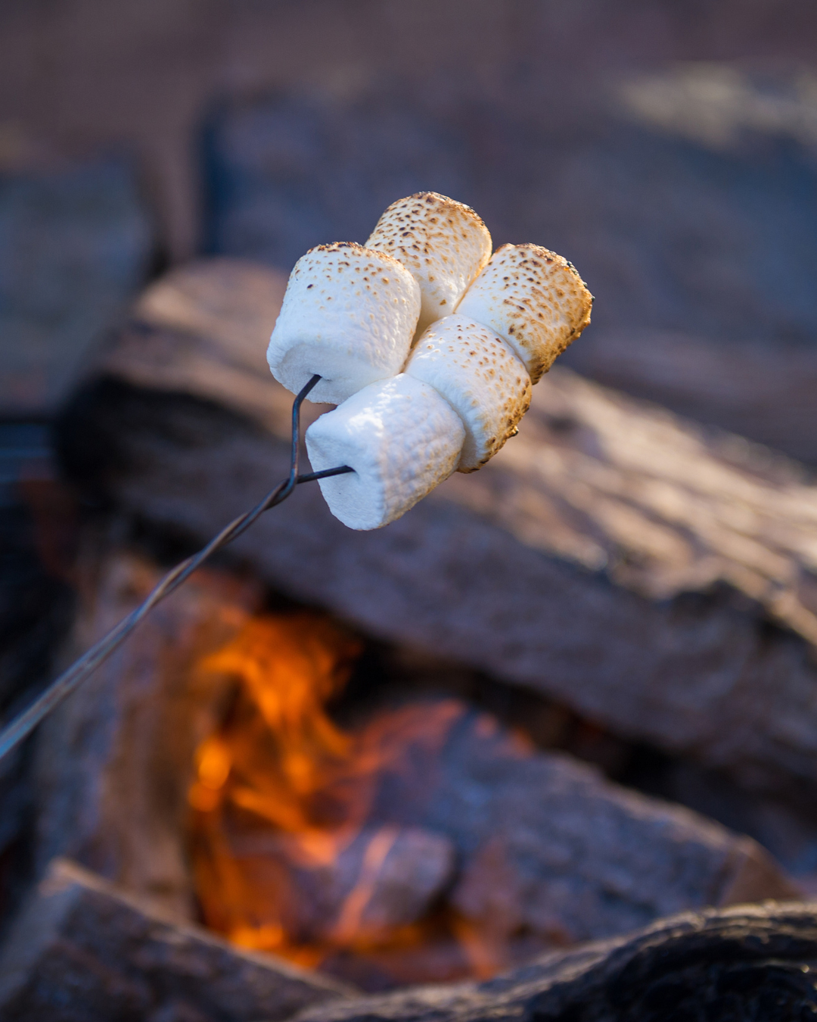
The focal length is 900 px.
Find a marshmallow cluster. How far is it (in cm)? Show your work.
Position in the image: (420, 352)
Edge pixels: (320, 484), (525, 244)
Size in pixels = √((525 − 320)² + (484 − 244)²) = 316 px
Physical size ≈ 6.3 cm
Depth = focal length × physical size / size in pixels = 900 × 6.3 / 316 = 17.9 cm
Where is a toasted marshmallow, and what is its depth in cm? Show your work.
Position in the image: (344, 321)
Edge pixels: (293, 393), (389, 256)
Size in pixels = √((389 − 293)² + (393 − 256)²) = 167 px
Physical size ≈ 3.3 cm
Depth = focal length × physical size / size in pixels = 900 × 3.3 / 167 = 17.8 cm
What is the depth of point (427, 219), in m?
0.192
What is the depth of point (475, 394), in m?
0.178
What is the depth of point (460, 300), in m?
0.196
